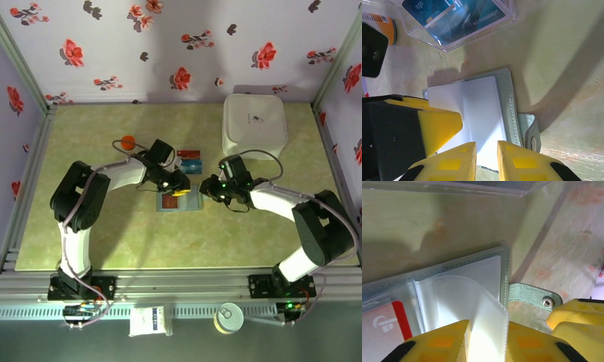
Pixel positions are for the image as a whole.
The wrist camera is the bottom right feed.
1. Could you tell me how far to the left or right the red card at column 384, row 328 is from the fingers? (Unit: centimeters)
Left by 4.8 centimeters.
